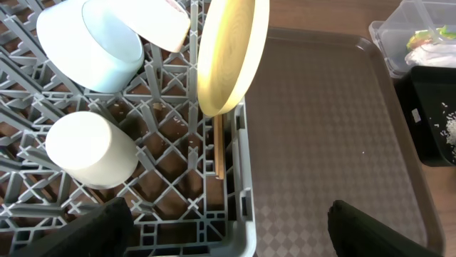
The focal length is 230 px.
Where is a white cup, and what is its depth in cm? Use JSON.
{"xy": [90, 148], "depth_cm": 21.6}
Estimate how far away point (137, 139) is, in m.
0.313
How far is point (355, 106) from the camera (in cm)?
41.4
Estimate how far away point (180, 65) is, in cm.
36.6
